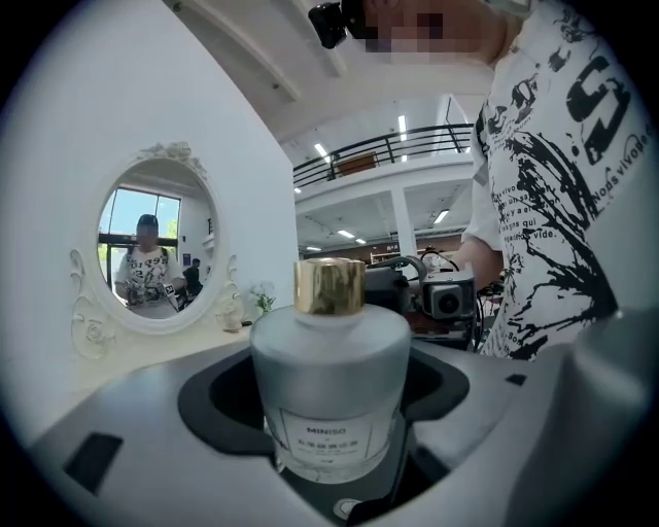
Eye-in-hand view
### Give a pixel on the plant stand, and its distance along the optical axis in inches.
I don't see the plant stand anywhere in the frame.

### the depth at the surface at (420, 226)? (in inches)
The depth is 183.2 inches.

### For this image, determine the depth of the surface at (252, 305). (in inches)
Looks like 27.6 inches.

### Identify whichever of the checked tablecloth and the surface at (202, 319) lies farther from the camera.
The camera can't see the checked tablecloth from here.

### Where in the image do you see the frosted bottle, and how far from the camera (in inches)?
(331, 381), 2.3 inches

